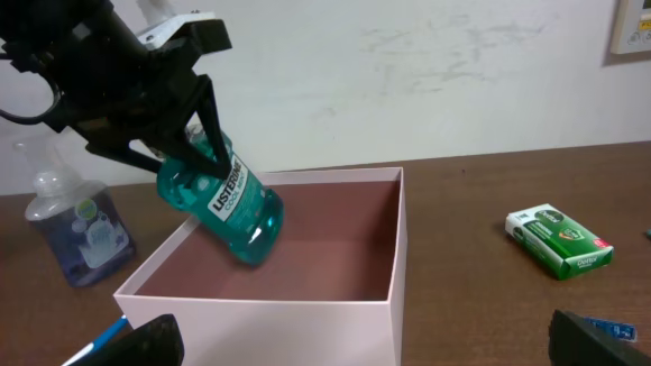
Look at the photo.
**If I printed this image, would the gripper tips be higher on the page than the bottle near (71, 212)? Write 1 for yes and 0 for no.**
0

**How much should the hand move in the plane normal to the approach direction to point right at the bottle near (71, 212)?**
left by 31.1 centimetres, then down by 10.3 centimetres

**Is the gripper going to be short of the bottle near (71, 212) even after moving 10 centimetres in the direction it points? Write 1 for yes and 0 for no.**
1

